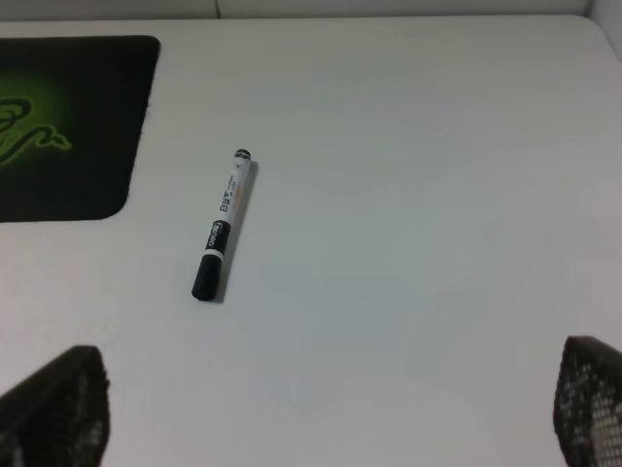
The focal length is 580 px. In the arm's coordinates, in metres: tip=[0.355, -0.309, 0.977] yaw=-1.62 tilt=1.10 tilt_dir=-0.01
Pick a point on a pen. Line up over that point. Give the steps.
Pen: pixel (208, 276)
Where the gripper would land: below the image
Offset right in the image ≈ -0.094 m
Offset up in the image ≈ 0.195 m
Image right, in the arm's axes = (cos(yaw), sin(yaw)) = (cos(-1.62), sin(-1.62)) = (-0.049, -0.999)
Image up, in the arm's axes = (-sin(yaw), cos(yaw)) = (0.999, -0.049)
Move = offset right × image right + offset up × image up = -0.094 × (-0.049, -0.999) + 0.195 × (0.999, -0.049) = (0.199, 0.084) m
Target = tip + move = (0.355, -0.309) + (0.199, 0.084) = (0.554, -0.225) m
Distance to move = √(0.199² + 0.084²) = 0.216 m
Lined up before the move (within 0.02 m)? 0.216 ≥ 0.02, so no
